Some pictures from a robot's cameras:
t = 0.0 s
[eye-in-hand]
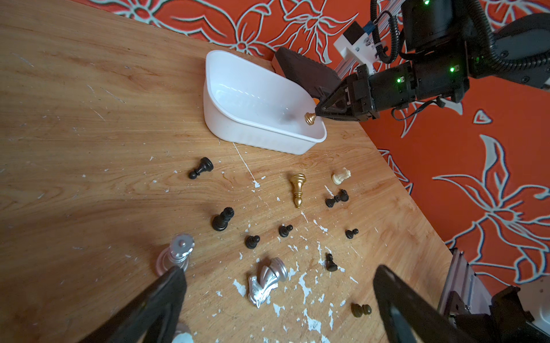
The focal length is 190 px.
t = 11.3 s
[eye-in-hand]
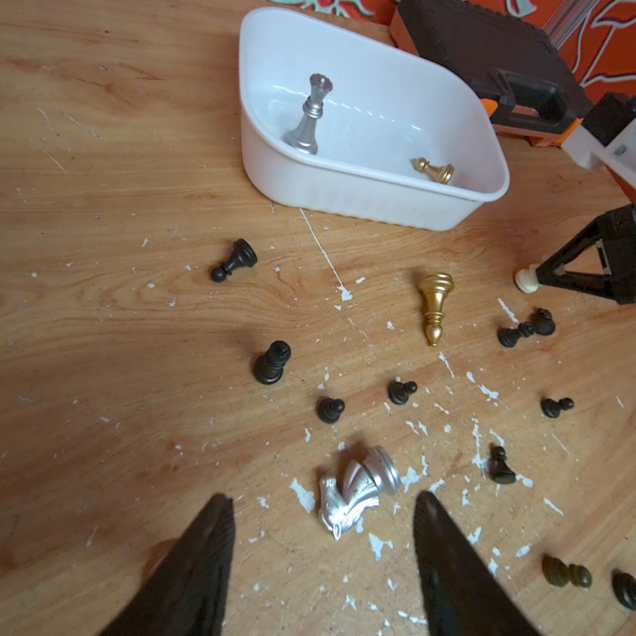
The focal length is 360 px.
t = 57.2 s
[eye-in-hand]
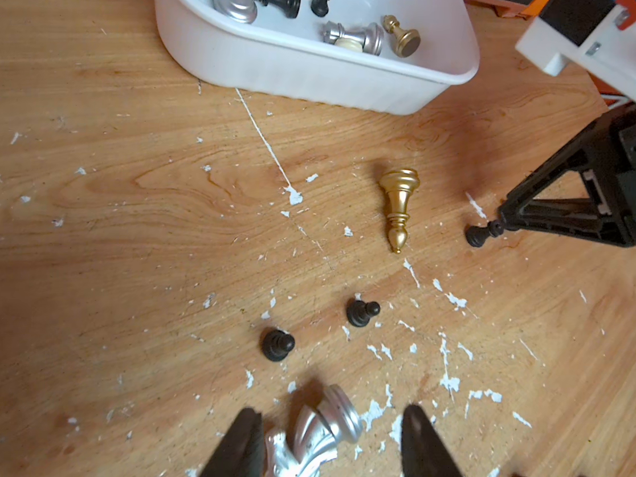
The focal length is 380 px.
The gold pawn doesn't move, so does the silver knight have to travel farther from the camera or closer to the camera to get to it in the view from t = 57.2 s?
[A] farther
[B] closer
A
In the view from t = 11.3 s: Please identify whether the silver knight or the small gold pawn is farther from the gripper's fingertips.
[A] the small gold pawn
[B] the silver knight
A
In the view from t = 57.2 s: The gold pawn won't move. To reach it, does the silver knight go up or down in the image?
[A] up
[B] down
A
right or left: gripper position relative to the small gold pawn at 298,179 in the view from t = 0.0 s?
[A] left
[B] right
A
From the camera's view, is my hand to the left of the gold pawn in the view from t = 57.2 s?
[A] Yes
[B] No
A
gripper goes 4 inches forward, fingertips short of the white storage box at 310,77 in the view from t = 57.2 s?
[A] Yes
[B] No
A
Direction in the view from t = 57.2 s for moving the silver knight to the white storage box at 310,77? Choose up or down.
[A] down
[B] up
B
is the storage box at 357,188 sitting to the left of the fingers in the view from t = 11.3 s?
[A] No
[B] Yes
A
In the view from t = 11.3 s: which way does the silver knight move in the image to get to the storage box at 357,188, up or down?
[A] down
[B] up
B
